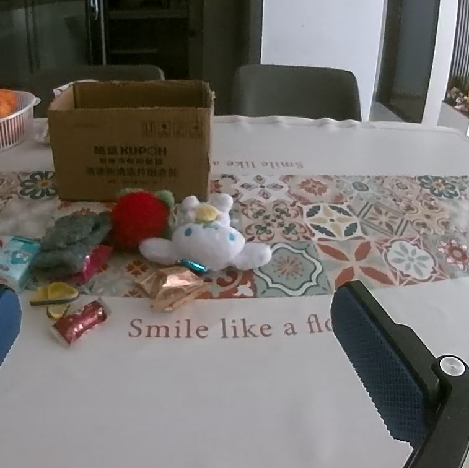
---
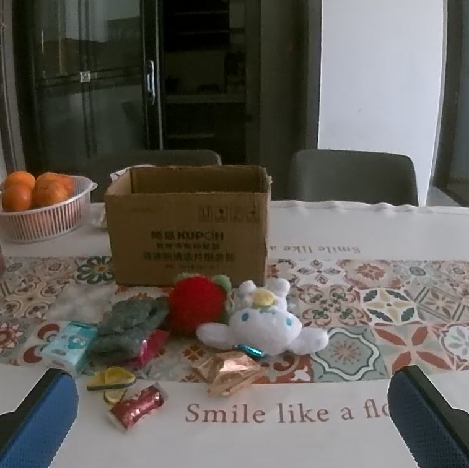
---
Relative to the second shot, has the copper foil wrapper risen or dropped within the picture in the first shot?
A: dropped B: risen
B

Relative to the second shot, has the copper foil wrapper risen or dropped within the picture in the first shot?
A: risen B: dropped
A

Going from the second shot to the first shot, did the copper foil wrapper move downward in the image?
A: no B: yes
A

